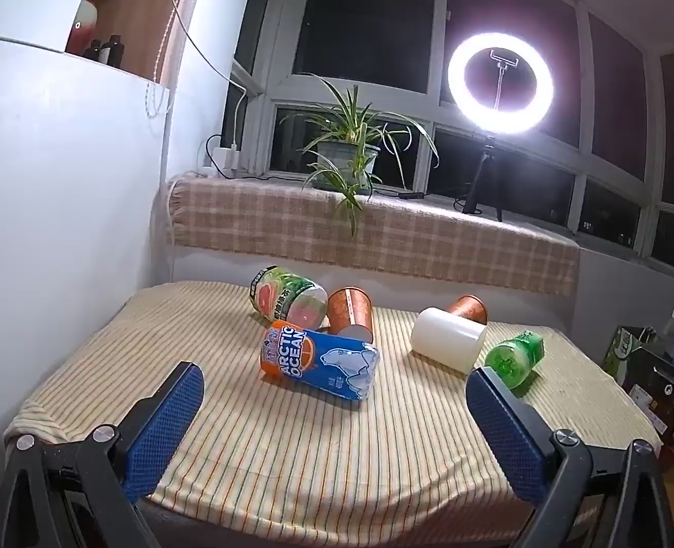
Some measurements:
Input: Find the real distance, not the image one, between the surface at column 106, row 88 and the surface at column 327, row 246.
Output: Estimated: 48 cm.
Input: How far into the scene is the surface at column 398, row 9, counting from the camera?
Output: Estimated at 105 cm.
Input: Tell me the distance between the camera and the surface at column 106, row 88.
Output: Close to 32 cm.
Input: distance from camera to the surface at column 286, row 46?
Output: Approximately 108 cm.
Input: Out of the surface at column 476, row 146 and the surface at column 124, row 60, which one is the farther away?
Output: I'd go with the surface at column 476, row 146.
